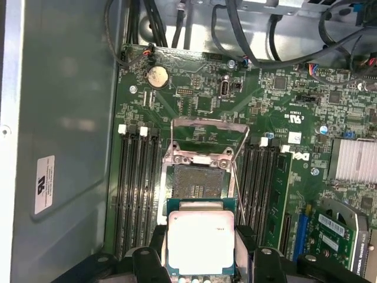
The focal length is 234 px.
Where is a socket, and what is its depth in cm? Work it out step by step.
Position in the image: (197, 183)
Edge pixels: (173, 181), (223, 184)
Apparent size = sqrt((223 - 173)^2 + (184 - 181)^2) = 50 px
Actual size ≈ 5.2 cm
Distance from the camera = focal length * actual size / apparent size = 234 * 5.2 / 50 = 24.3 cm
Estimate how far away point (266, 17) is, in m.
0.243
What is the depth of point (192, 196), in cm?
24.1
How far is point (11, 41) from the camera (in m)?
0.085
